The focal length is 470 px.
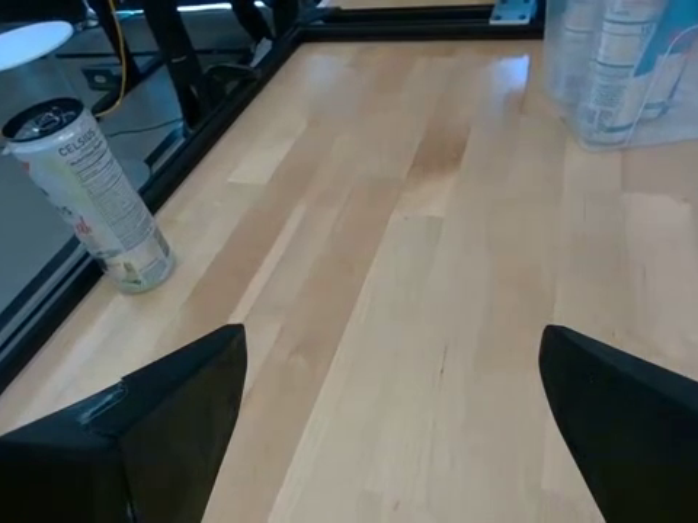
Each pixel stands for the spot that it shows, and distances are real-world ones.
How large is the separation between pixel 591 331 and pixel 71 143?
1.202 ft

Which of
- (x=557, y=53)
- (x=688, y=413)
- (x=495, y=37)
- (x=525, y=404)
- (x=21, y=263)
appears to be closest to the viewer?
(x=688, y=413)

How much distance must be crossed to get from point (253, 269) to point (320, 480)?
0.19m

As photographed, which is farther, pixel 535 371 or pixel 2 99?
pixel 2 99

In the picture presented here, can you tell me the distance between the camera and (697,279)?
0.34m

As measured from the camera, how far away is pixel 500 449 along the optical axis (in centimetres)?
27.4

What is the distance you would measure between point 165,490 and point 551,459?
0.26 metres

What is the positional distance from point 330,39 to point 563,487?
664mm

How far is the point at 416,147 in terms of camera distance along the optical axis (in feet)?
1.62

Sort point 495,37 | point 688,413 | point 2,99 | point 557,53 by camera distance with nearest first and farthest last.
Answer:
1. point 688,413
2. point 557,53
3. point 495,37
4. point 2,99

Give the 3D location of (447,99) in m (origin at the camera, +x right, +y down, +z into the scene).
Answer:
(0.113, -0.187, 0.548)

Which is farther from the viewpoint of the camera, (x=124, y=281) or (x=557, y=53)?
(x=557, y=53)

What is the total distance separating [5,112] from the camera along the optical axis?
284.6cm

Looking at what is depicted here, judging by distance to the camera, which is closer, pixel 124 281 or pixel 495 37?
pixel 124 281

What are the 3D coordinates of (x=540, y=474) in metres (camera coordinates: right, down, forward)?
(0.106, 0.119, 0.262)

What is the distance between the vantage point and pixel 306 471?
0.919ft

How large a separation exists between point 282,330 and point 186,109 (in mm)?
2200

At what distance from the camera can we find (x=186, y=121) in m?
2.34

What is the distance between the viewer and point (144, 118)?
8.282ft

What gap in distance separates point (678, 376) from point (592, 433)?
0.057 ft

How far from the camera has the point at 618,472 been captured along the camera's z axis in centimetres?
7.8

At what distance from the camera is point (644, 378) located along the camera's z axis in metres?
0.08

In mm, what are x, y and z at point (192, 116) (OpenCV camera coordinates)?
(-772, -714, 2301)
